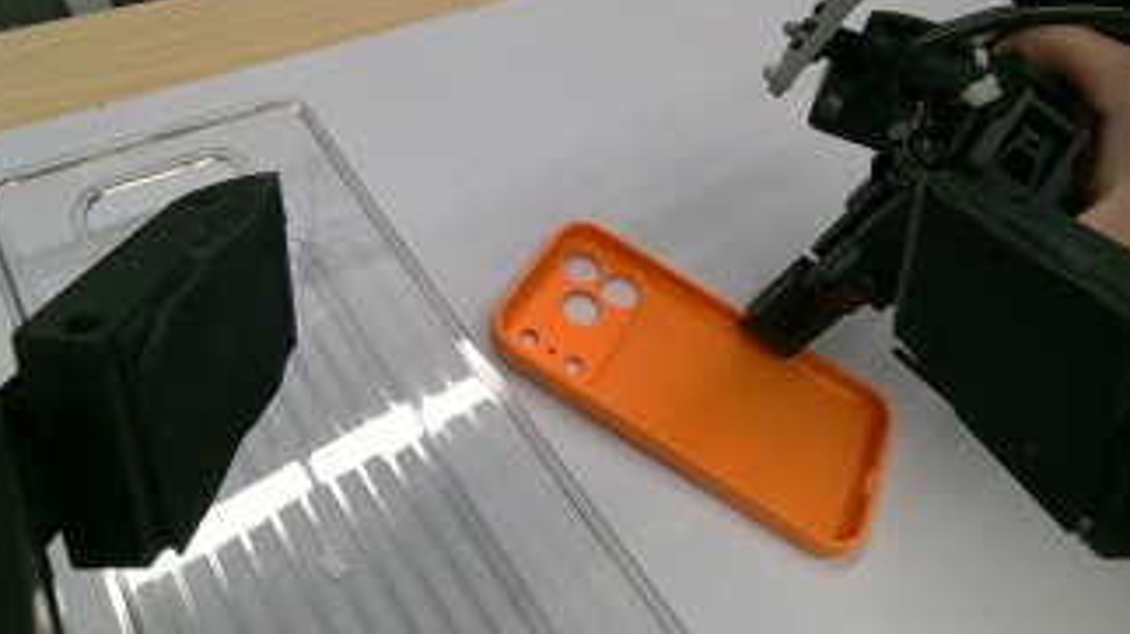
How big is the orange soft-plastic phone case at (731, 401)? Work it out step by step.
Real size ~ 15.6 cm
Edges: (528, 274), (877, 494)
Size in pixels = sqrt((877 - 528)**2 + (494 - 274)**2) = 413 px
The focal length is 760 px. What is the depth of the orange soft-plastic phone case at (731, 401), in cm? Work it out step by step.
Distance = focal length * real size / size in pixels = 760 * 15.6 / 413 = 28.7 cm
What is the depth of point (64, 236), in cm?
24.8
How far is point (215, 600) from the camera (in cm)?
22.0
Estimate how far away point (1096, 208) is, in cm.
20.8
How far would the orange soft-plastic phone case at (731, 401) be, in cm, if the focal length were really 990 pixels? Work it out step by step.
Distance = focal length * real size / size in pixels = 990 * 15.6 / 413 = 37.4 cm
